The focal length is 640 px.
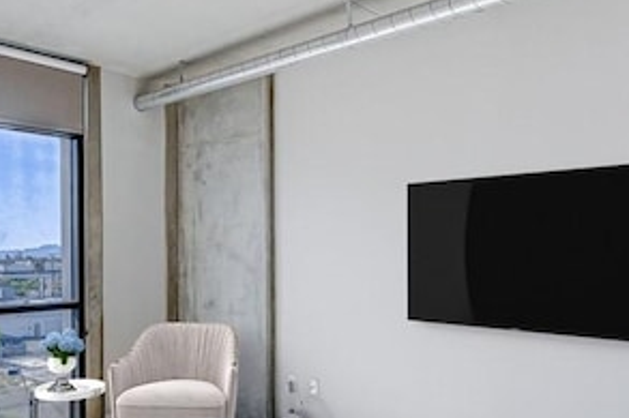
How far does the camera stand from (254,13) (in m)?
4.06

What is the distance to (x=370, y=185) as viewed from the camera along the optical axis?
161 inches

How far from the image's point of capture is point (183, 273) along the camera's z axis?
5.33m

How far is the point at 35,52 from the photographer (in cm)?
466

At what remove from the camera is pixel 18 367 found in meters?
4.47

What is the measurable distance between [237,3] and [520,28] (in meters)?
1.62

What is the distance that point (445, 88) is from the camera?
12.3 feet

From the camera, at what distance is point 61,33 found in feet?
14.2

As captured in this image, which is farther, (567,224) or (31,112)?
(31,112)

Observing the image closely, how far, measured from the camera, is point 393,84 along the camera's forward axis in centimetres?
401

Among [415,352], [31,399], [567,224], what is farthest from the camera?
[31,399]

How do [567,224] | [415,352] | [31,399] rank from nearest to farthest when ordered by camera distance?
[567,224]
[415,352]
[31,399]

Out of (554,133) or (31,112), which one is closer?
(554,133)

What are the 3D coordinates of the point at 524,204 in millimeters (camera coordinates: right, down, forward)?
(1086, -13, 3329)

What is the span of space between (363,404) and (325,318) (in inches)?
24.7

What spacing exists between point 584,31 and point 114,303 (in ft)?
12.3

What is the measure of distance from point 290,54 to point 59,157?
6.89 feet

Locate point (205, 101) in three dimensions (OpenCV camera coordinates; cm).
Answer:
(-88, -84, 518)

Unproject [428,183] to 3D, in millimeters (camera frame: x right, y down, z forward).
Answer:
(663, -140, 3765)

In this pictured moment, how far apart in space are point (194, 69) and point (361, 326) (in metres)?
2.45

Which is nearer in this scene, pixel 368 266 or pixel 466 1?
pixel 466 1

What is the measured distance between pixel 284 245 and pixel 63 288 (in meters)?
1.74

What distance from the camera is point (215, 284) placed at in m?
5.02
